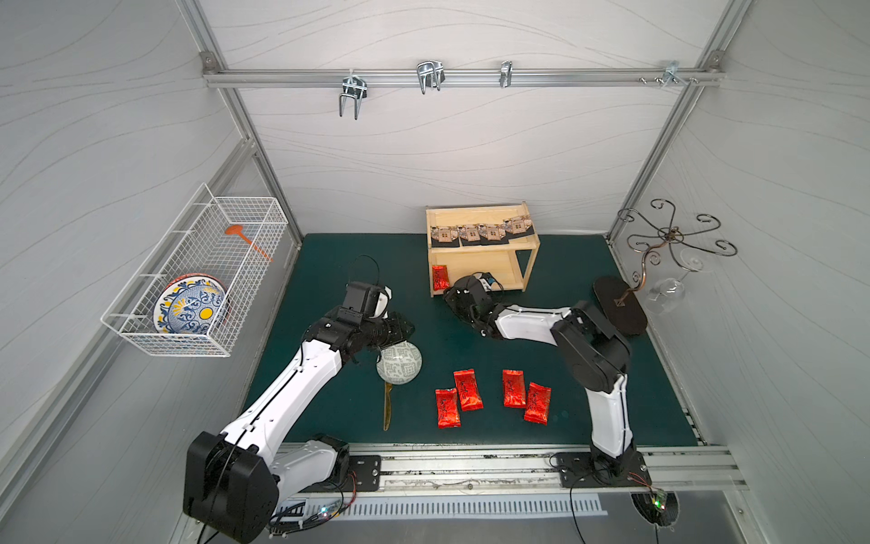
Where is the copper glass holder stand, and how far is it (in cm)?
(621, 303), 102.5 cm
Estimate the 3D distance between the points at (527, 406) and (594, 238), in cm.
72.5
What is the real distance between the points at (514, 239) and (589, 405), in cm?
46.0
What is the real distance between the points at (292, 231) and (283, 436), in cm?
90.6
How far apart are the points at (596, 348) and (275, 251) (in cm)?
70.2
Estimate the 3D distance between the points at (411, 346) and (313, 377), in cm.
41.9
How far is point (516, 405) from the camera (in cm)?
83.9
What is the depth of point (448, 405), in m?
0.825
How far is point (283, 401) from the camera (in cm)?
45.7
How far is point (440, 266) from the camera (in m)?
1.090
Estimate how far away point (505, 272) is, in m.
1.111
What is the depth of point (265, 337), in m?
1.025
